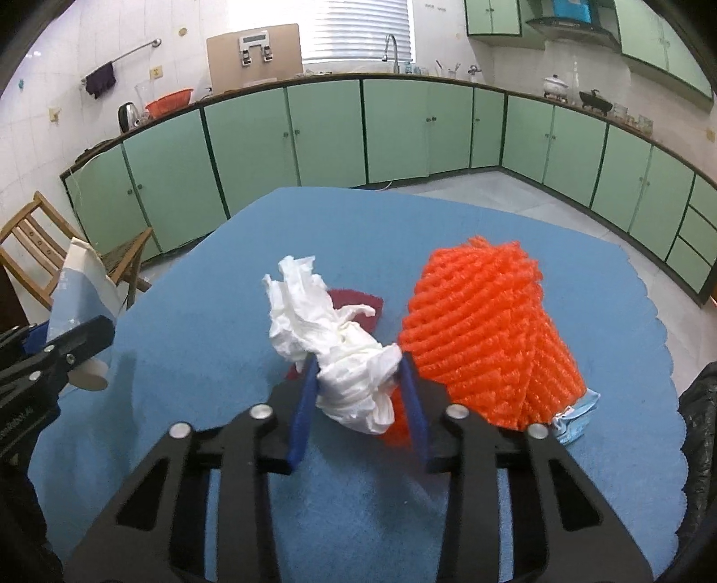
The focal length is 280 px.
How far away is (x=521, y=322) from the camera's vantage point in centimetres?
10.6

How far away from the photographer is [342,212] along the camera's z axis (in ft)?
1.126

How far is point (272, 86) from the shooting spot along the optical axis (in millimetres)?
1026

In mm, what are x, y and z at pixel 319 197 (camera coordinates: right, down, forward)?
(-61, -143, 390)

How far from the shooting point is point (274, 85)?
1.029 meters

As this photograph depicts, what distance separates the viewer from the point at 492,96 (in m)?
1.556

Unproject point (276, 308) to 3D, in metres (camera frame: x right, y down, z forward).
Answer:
(-0.041, 0.007, 0.132)

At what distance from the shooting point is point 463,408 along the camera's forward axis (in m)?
0.078

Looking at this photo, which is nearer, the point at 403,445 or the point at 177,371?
the point at 403,445

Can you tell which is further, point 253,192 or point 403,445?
point 253,192

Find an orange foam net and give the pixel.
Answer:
[484,332]

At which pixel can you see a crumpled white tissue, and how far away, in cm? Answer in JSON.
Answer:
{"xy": [332, 341], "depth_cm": 12.4}

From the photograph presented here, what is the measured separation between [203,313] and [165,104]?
131.2 cm

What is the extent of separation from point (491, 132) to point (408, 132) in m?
0.862

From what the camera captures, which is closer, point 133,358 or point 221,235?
point 133,358

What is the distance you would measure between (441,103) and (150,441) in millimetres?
2017

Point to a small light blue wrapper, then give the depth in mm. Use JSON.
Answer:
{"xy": [578, 413], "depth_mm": 102}

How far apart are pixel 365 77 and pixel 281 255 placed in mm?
1476

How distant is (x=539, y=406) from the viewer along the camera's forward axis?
100 millimetres

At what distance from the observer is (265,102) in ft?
3.493
